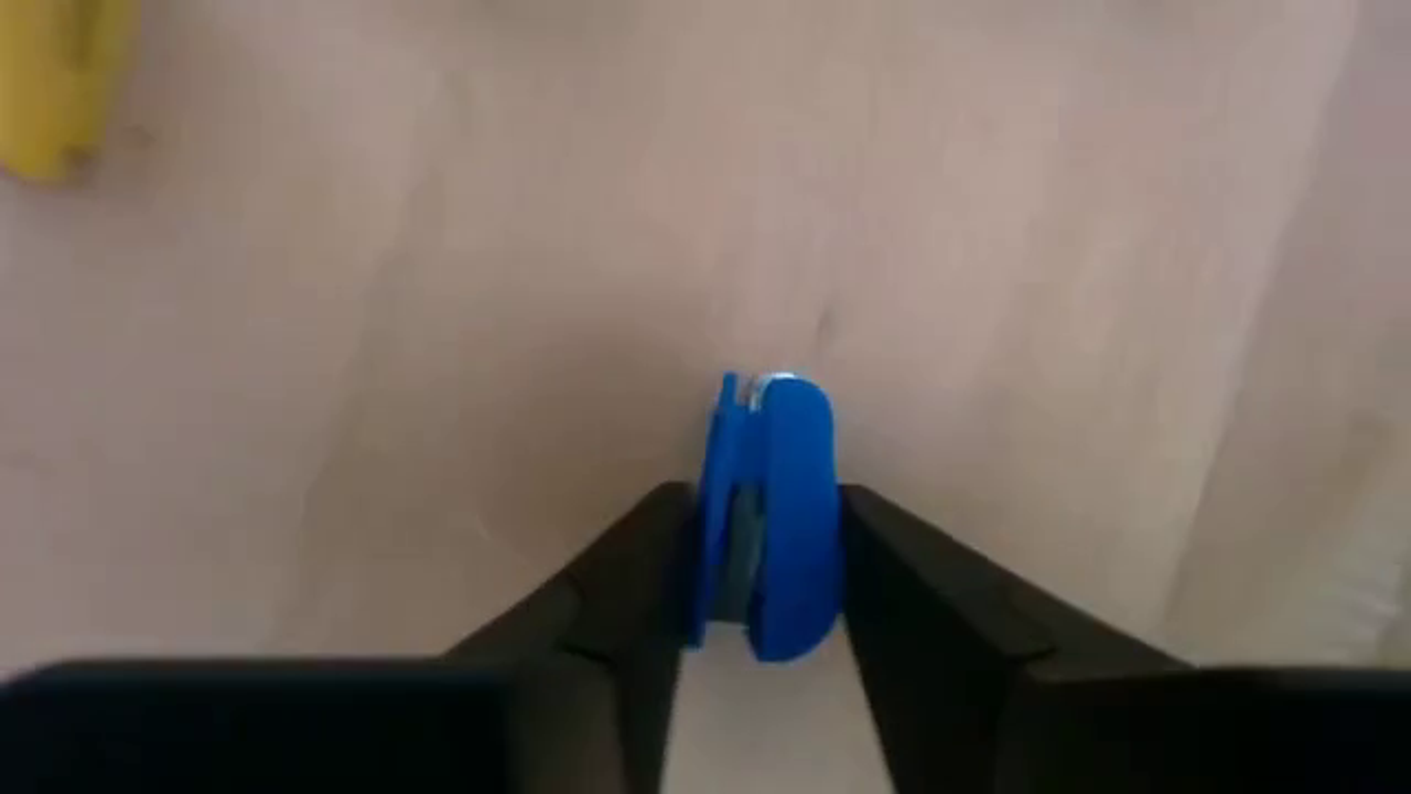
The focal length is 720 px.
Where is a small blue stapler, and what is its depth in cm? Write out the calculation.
Pixel: (770, 512)
Endpoints: (760, 660), (783, 374)
Apparent size = √((783 − 760)² + (660 − 374)²) = 287 px
Real size ≈ 3.8 cm
Distance from the camera = focal length × real size / apparent size = 720 × 3.8 / 287 = 9.5 cm
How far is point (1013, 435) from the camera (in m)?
0.119
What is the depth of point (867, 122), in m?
0.113
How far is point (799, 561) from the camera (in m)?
0.095
